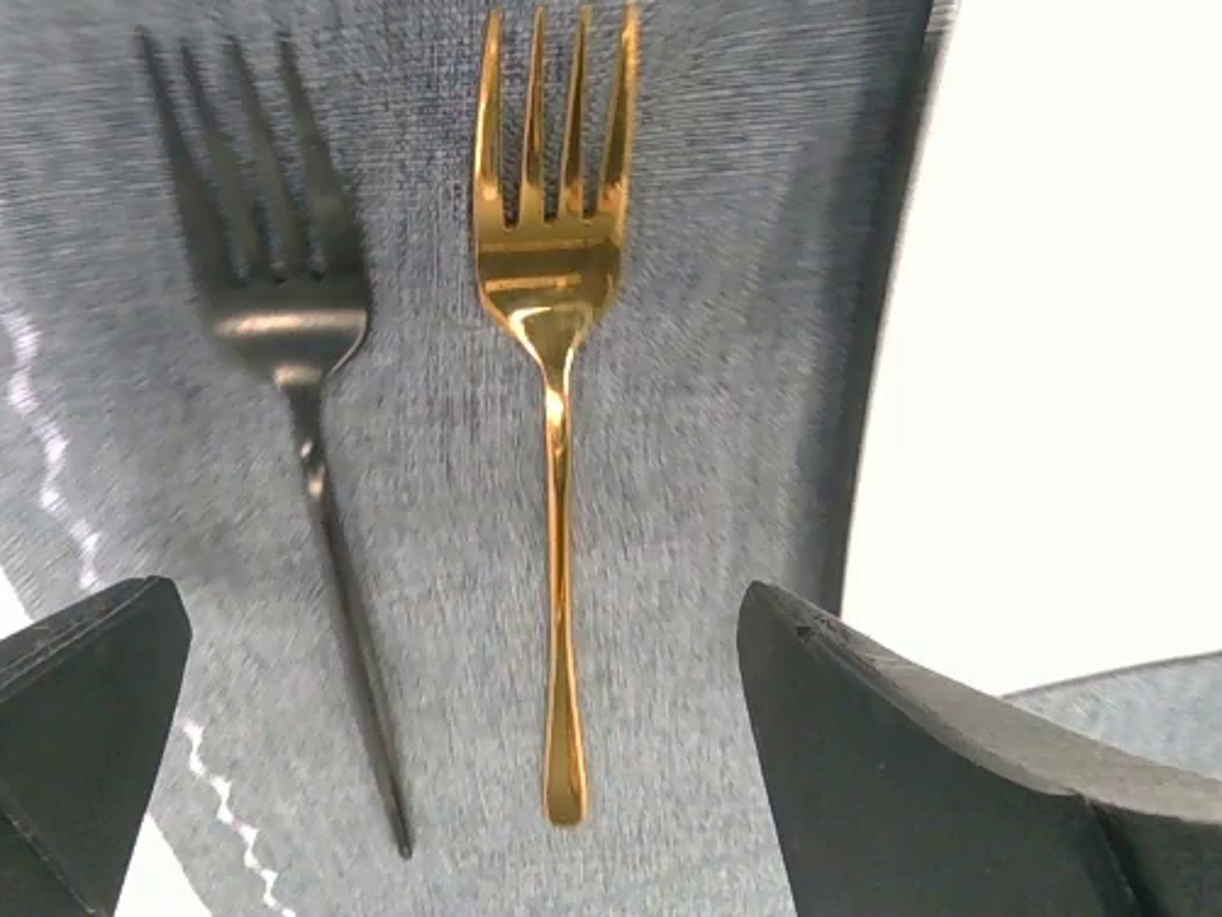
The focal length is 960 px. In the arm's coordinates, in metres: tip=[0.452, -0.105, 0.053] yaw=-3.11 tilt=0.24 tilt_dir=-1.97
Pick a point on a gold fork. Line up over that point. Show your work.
Gold fork: at (550, 274)
Going straight down, the gripper lands at: (445, 468)
Gap right in the image ≈ 0.017 m
Gap up in the image ≈ 0.040 m
Image right, in the arm's axes = (cos(yaw), sin(yaw)) = (cos(-3.11), sin(-3.11)) = (-1.000, -0.032)
Image up, in the arm's axes = (-sin(yaw), cos(yaw)) = (0.032, -1.000)
Move = gap right * image right + gap up * image up = 0.017 * (-1.000, -0.032) + 0.040 * (0.032, -1.000) = (-0.016, -0.041) m
Target = tip + move = (0.452, -0.105) + (-0.016, -0.041) = (0.436, -0.146) m
Distance to move = sqrt((-0.016)^2 + (-0.041)^2) = 0.044 m
Already lined up (within 0.02 m)? 0.044 >= 0.02, so no
